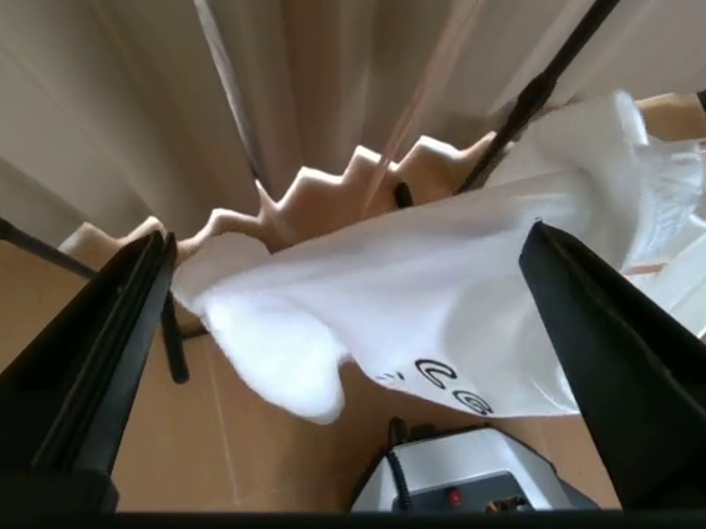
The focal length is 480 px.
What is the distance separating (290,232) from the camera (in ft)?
4.375

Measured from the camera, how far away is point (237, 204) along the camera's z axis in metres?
1.277

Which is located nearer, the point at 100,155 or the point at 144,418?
the point at 100,155

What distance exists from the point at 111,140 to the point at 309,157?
481 millimetres

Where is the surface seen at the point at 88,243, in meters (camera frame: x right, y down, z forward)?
(-0.750, -0.061, 1.290)

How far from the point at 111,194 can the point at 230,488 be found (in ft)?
2.571

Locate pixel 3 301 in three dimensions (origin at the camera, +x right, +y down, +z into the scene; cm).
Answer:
(-98.5, 10.6, 125.4)

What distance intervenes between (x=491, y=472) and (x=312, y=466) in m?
0.440

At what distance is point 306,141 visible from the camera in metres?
1.109

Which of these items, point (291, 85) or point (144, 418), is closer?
point (291, 85)

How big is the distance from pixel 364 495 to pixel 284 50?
90.1cm

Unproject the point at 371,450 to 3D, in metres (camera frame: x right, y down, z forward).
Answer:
(0.043, 0.476, 1.225)

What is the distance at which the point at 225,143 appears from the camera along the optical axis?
98.5 cm

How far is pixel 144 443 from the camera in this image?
1.195 meters

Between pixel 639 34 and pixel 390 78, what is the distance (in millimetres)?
514

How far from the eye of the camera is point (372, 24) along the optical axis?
2.605ft

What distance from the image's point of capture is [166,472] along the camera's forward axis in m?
1.179

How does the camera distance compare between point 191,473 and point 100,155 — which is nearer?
point 100,155

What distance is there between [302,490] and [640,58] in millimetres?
1273

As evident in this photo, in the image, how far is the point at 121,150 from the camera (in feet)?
2.999

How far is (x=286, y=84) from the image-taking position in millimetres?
879
